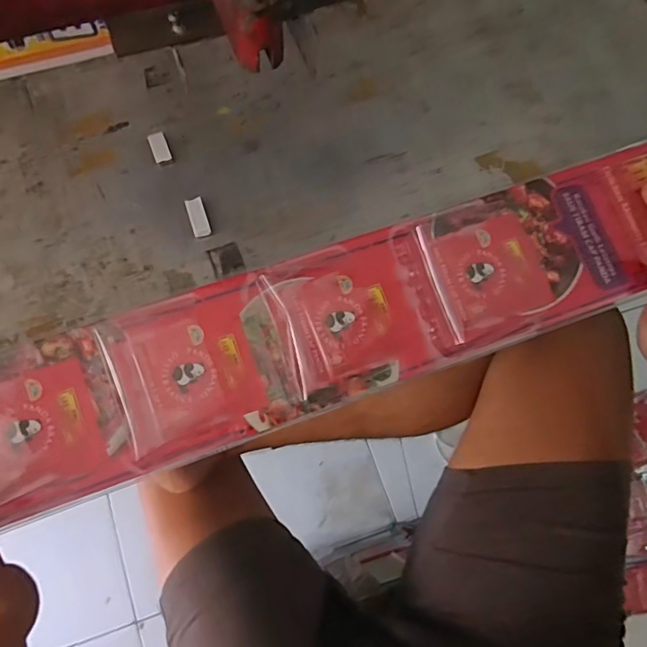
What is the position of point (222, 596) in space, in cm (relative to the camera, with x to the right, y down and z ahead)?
(-10.3, 27.8, 50.7)

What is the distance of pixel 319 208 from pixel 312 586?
1.400 feet

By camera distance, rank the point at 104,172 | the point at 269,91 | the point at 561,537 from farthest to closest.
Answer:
the point at 561,537 > the point at 269,91 > the point at 104,172

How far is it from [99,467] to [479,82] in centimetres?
40.9

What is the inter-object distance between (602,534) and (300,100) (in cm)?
47.1

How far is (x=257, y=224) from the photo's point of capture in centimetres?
37.3

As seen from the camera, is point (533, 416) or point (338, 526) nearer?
point (533, 416)

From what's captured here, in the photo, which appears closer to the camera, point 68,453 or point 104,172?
point 68,453

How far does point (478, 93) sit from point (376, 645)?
1.608ft

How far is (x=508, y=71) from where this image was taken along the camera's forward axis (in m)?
0.438

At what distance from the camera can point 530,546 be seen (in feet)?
1.621

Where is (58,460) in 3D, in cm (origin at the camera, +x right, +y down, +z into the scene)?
(-16.6, 8.6, 30.8)

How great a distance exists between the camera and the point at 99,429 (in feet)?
1.040

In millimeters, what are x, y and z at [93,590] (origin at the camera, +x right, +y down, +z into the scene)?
(-501, 582, 1066)

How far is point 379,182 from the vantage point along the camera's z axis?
0.400 m

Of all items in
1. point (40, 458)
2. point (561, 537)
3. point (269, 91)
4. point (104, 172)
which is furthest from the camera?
point (561, 537)

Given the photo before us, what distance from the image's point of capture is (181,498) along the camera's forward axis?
0.624 meters

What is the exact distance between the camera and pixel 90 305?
343 mm

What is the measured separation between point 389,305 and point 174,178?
18.5 centimetres

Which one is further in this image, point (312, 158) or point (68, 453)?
point (312, 158)

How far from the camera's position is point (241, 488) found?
646mm

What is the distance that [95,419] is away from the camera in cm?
31.8

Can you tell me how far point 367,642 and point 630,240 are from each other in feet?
1.350
